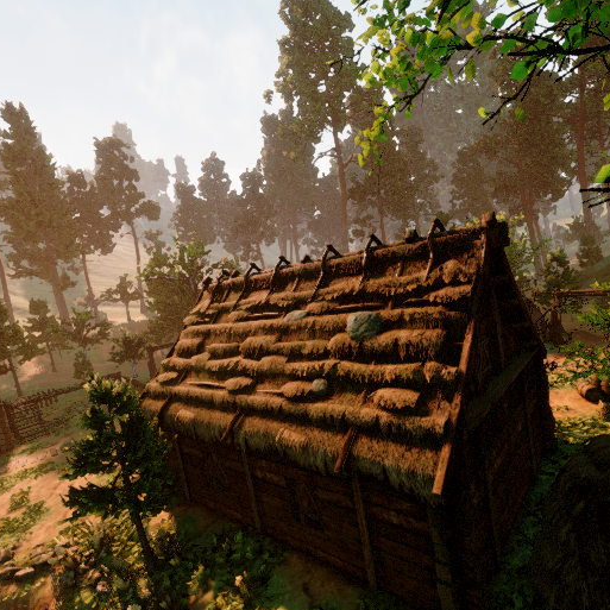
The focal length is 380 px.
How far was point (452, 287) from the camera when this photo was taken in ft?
29.0

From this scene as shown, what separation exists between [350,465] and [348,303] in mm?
4579

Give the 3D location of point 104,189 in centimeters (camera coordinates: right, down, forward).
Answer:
(-3294, -1887, 6382)

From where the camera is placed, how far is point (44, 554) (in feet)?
43.8

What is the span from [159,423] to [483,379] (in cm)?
1056

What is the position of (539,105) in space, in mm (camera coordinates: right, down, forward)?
(32404, -27489, 52502)

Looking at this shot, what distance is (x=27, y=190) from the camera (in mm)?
54073

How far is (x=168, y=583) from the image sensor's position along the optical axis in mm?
10590

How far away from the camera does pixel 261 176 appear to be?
69975 millimetres

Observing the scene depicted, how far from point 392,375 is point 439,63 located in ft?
19.7

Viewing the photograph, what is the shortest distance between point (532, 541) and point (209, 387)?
985 centimetres

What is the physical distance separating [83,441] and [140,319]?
58036 mm

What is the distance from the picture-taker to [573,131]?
55.2 m

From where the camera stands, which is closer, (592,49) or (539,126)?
(592,49)

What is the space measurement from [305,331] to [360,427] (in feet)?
12.4

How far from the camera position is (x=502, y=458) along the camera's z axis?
9.43 metres

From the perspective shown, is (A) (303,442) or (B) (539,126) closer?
(A) (303,442)

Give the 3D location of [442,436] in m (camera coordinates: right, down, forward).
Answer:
(2.61, 2.49, 7.05)

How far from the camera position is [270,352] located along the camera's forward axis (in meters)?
11.7

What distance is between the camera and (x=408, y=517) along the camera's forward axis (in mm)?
7673

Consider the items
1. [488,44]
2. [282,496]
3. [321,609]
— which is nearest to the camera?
[488,44]

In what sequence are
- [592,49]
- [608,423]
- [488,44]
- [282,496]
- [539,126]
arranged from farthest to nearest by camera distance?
1. [539,126]
2. [608,423]
3. [282,496]
4. [488,44]
5. [592,49]
